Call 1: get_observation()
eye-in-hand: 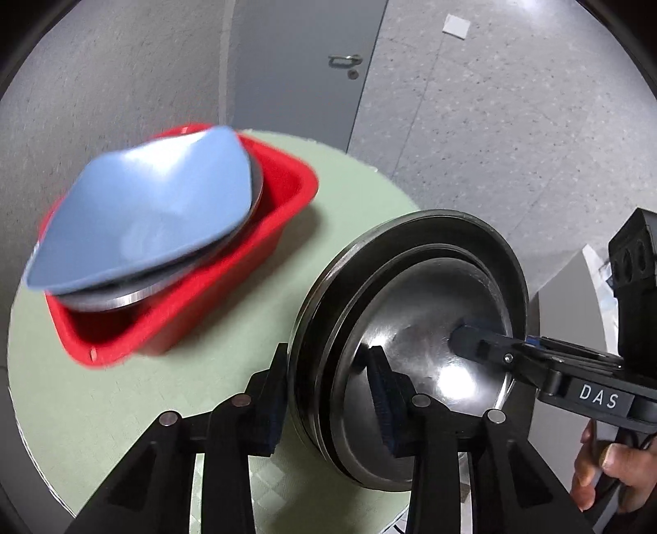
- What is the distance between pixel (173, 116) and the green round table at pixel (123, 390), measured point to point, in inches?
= 52.3
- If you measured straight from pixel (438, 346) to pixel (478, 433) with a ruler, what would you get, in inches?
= 3.5
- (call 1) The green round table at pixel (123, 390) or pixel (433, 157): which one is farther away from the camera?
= pixel (433, 157)
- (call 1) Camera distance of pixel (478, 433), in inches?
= 2.5
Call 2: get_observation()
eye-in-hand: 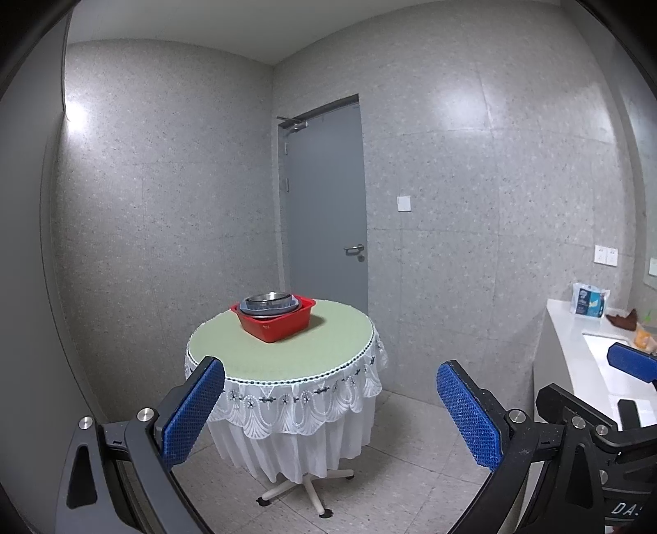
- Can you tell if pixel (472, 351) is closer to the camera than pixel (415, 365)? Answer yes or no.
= yes
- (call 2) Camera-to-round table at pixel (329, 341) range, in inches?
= 25.1
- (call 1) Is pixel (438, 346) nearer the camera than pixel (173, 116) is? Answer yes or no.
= yes
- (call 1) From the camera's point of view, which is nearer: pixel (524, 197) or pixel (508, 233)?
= pixel (524, 197)
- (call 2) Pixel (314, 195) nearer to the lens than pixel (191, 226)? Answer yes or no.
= no
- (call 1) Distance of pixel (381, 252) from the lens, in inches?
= 4.8
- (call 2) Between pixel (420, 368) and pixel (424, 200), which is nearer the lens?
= pixel (424, 200)
